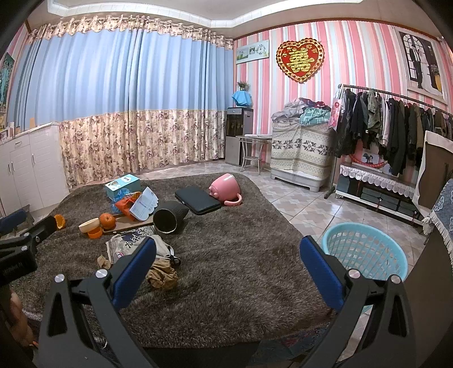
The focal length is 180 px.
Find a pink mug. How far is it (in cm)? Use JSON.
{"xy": [224, 188], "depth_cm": 49.5}
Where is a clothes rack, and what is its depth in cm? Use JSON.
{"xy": [346, 86], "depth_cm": 146.5}
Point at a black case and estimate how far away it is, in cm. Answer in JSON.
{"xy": [195, 198], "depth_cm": 50.2}
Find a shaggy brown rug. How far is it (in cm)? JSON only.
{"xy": [246, 286], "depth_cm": 24.2}
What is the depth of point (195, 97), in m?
2.660
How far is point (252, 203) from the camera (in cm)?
50.1
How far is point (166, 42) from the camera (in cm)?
195.7
